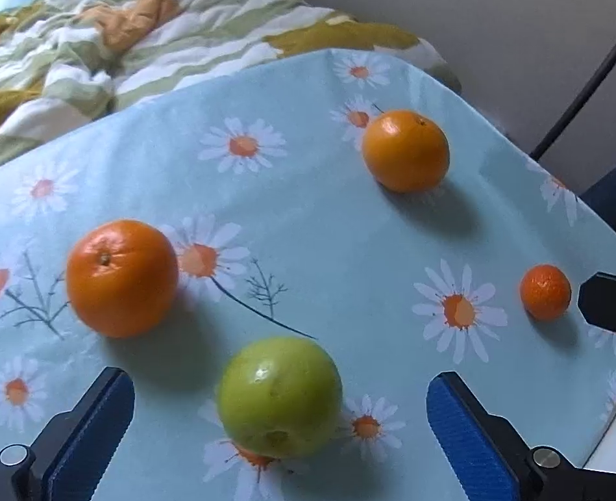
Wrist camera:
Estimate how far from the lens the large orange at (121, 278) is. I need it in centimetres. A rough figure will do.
about 16 cm
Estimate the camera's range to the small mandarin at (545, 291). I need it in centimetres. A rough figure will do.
about 21 cm
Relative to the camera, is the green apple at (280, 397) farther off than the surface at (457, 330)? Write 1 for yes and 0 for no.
0
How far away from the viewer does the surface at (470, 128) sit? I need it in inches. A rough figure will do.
about 11 in
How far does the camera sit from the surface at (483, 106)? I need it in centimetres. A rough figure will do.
about 75 cm
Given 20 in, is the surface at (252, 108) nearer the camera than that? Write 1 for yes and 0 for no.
1
